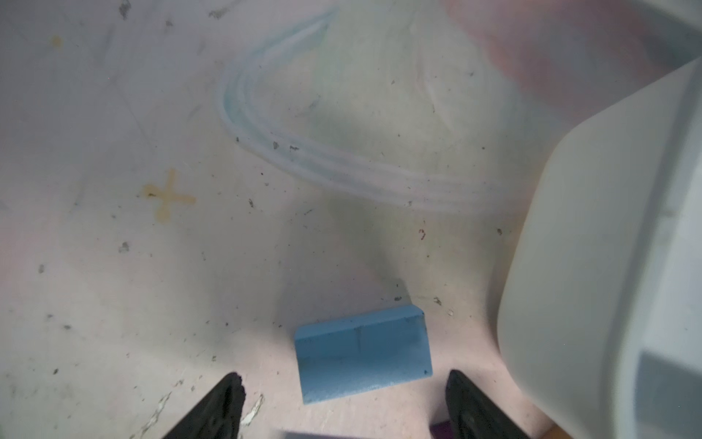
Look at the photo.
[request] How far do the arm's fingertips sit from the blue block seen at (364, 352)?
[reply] 0.019 metres
